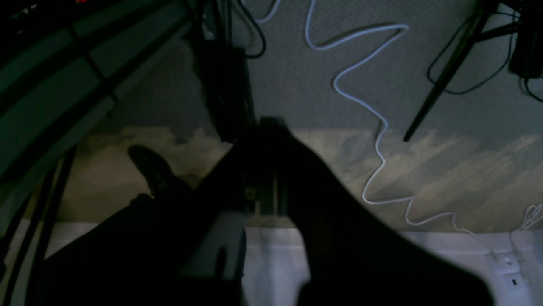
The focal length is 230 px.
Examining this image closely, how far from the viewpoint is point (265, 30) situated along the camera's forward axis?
20.68 inches

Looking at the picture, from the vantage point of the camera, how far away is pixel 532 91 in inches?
25.13

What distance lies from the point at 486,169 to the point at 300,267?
84.3cm

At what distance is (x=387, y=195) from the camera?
0.978 meters

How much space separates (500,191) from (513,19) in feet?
2.626

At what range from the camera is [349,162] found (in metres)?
0.830

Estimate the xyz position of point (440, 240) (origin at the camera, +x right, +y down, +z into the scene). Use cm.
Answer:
(88.1, 45.5, 120.4)

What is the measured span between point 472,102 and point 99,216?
58.42 inches

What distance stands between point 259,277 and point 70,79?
1.055 metres

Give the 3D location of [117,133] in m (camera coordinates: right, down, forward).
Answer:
(-0.482, -0.063, 0.723)

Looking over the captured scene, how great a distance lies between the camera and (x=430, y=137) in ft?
2.477

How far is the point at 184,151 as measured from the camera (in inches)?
30.83

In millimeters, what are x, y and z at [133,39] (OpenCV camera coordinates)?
(-125, -103, 209)

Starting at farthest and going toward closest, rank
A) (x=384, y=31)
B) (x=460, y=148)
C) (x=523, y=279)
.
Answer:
(x=523, y=279)
(x=460, y=148)
(x=384, y=31)

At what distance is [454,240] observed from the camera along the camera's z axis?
1207 mm

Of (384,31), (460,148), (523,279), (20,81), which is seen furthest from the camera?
(523,279)

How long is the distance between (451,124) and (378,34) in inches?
16.12

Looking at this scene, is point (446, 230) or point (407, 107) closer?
point (407, 107)

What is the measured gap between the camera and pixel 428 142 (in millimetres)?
773

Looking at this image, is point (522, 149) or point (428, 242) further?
point (428, 242)

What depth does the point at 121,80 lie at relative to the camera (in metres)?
0.191

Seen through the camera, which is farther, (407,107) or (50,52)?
(407,107)

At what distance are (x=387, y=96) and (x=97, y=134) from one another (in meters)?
0.877
